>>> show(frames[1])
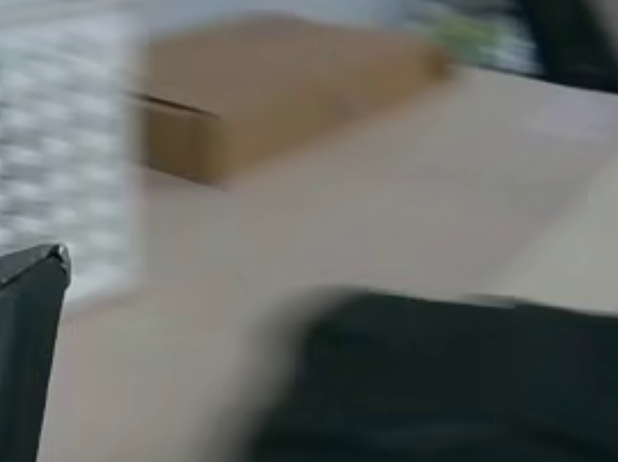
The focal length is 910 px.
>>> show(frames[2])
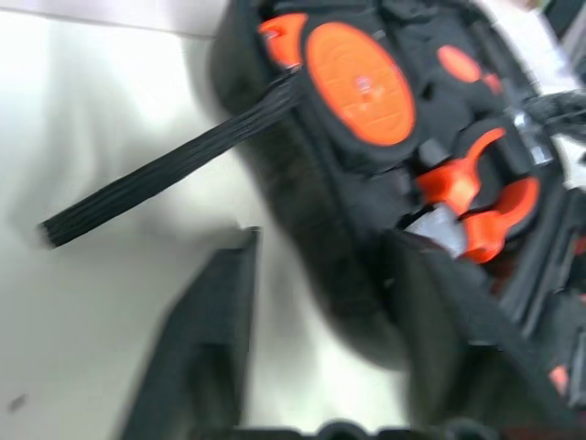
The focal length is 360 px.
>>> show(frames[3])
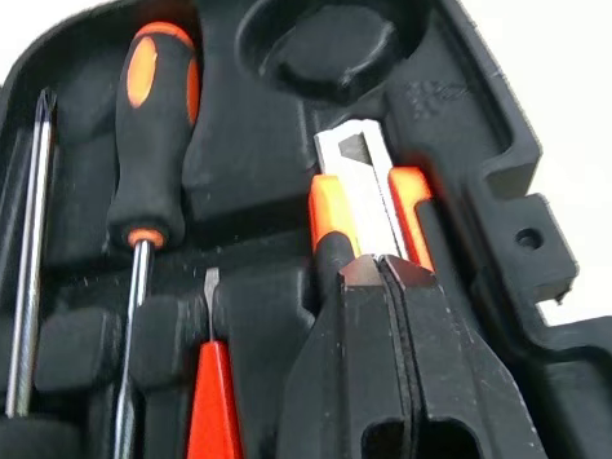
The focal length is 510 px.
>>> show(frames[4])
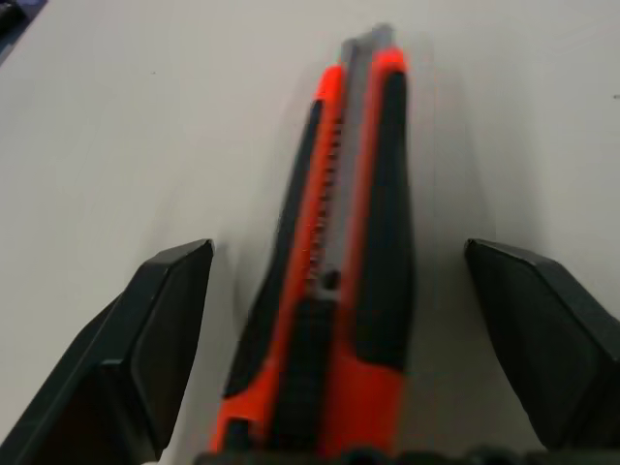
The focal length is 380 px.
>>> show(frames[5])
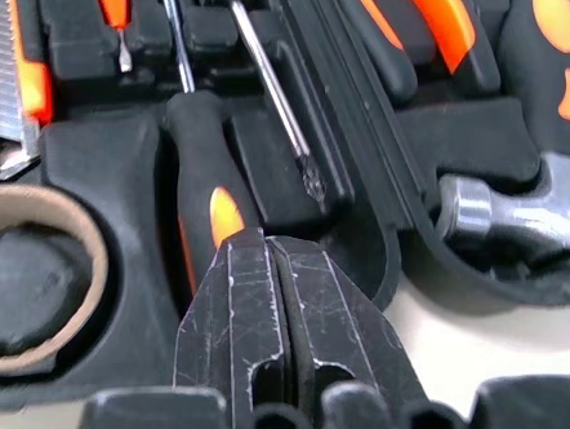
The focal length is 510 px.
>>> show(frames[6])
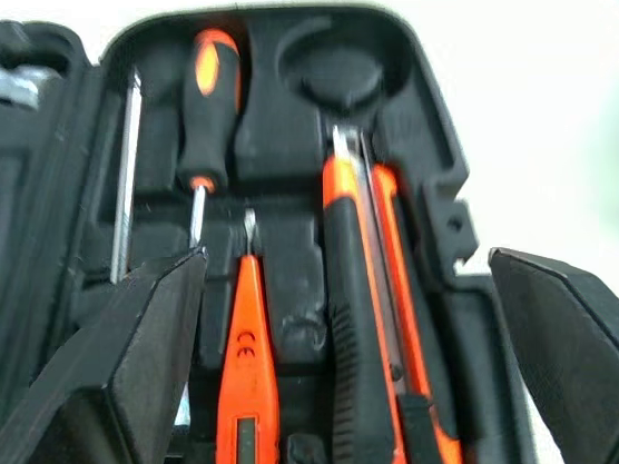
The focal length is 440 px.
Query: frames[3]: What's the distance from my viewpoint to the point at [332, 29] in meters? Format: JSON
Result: {"result_m": 0.160}
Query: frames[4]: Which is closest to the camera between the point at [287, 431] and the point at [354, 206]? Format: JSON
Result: {"result": "point at [287, 431]"}
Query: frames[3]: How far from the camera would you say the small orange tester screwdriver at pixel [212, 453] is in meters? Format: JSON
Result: {"result_m": 0.096}
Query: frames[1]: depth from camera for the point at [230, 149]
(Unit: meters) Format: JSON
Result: {"result_m": 0.523}
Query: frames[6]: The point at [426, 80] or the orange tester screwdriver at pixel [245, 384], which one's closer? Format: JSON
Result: {"result": "orange tester screwdriver at pixel [245, 384]"}
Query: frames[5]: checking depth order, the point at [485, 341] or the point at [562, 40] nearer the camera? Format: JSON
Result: {"result": "point at [485, 341]"}
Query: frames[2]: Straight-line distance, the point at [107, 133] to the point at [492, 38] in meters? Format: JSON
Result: {"result_m": 0.235}
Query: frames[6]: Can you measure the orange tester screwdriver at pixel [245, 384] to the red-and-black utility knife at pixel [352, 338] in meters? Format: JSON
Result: {"result_m": 0.034}
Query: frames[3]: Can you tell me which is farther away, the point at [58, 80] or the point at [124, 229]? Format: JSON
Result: {"result": "point at [58, 80]"}
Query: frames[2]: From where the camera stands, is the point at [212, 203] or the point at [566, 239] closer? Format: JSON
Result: {"result": "point at [212, 203]"}
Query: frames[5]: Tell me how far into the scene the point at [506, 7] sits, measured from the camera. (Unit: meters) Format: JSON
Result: {"result_m": 0.213}
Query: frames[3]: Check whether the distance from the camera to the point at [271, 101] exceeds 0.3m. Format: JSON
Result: {"result": false}
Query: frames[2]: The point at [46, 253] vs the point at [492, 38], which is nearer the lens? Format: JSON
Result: {"result": "point at [46, 253]"}
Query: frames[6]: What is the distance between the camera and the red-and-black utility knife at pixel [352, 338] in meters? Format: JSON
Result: {"result_m": 0.130}
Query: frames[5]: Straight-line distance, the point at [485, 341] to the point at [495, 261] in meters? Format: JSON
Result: {"result_m": 0.026}
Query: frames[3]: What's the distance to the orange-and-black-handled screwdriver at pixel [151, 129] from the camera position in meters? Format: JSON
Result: {"result_m": 0.147}
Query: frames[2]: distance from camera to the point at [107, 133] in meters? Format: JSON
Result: {"result_m": 0.097}
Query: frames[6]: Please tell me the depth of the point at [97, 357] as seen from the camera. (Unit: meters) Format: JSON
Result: {"result_m": 0.060}
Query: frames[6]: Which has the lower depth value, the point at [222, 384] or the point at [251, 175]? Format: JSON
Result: {"result": "point at [222, 384]"}
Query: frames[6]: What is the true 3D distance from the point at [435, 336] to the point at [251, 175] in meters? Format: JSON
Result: {"result_m": 0.089}
